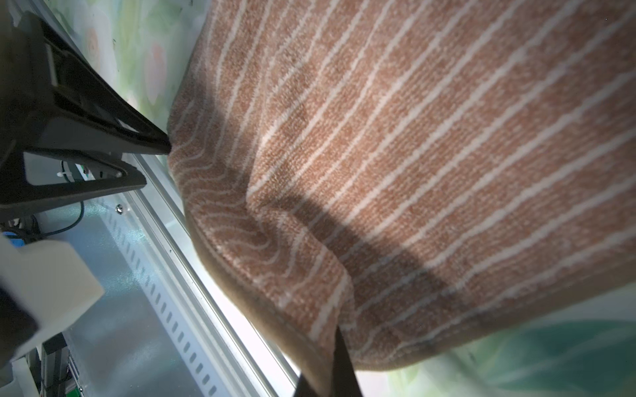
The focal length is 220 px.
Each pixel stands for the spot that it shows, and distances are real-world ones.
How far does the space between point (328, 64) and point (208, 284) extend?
0.177 m

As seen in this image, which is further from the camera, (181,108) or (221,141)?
(181,108)

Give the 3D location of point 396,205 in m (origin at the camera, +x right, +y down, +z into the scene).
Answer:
(0.032, 0.000, 0.093)

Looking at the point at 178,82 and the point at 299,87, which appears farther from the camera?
the point at 178,82

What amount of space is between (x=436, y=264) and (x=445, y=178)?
3.5cm

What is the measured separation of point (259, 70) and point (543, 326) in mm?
159

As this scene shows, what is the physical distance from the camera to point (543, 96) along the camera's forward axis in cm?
6.6

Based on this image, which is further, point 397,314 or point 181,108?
point 181,108

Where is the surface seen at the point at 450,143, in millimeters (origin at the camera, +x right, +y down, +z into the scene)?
(47, -20, 79)

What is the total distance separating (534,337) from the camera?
3.38 inches

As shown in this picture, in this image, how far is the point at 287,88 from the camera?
10.3cm

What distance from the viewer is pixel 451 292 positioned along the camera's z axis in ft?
0.310

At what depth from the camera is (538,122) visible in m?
0.068

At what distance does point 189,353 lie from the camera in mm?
216

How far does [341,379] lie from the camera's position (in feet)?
0.213

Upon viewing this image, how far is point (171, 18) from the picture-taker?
6.35 inches

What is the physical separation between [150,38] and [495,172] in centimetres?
24.7

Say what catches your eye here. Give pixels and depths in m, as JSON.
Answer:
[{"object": "dishcloth", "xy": [413, 172], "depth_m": 0.087}]
